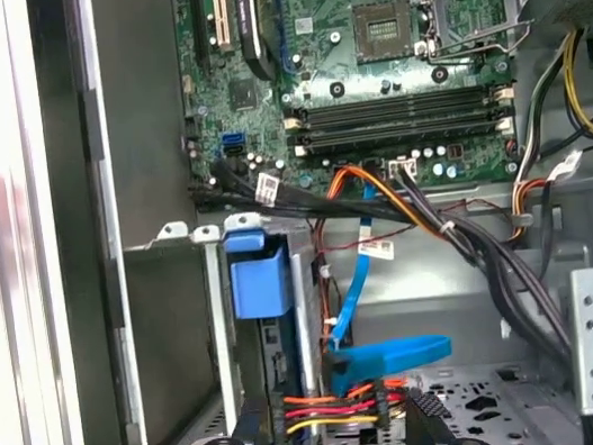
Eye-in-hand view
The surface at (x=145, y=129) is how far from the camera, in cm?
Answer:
approximately 28.0 cm
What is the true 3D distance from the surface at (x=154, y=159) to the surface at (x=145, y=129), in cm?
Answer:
approximately 1.9 cm
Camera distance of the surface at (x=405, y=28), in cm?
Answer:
approximately 32.9 cm
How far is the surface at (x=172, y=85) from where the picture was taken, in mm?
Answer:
approximately 337 mm
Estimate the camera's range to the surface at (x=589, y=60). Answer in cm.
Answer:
approximately 31.8 cm
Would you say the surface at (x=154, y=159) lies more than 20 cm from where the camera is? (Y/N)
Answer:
Y
